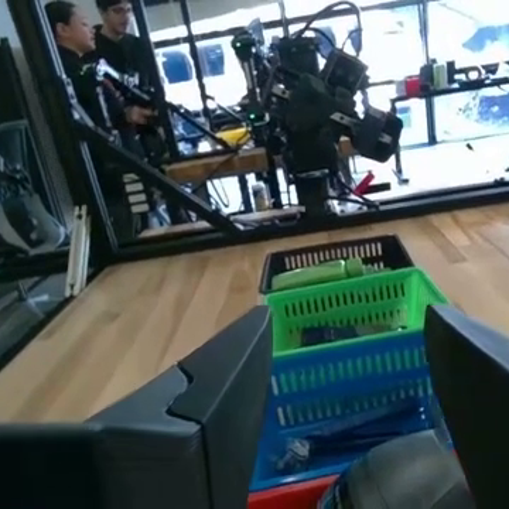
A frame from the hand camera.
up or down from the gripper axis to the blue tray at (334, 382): Down.
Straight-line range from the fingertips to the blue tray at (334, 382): 0.241 m.
